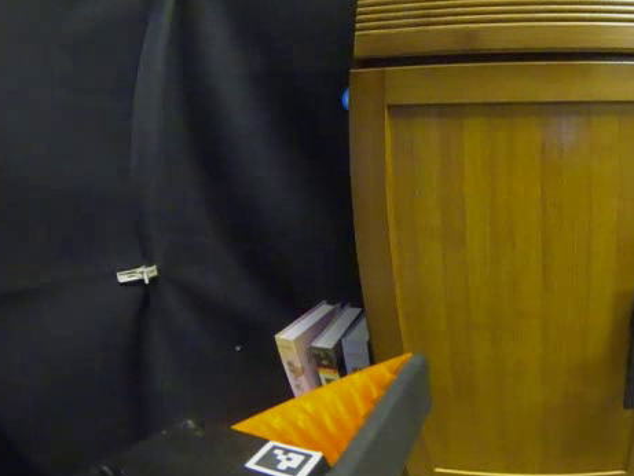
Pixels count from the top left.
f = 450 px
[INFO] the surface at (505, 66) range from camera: 11.1 inches
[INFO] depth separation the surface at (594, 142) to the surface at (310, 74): 21.1 inches
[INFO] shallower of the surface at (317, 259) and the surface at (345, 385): the surface at (345, 385)
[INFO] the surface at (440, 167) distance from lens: 13.0 inches
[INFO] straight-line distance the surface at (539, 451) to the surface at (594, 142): 14.8 inches
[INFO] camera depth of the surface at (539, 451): 15.4 inches
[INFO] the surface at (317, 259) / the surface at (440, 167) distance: 23.5 inches
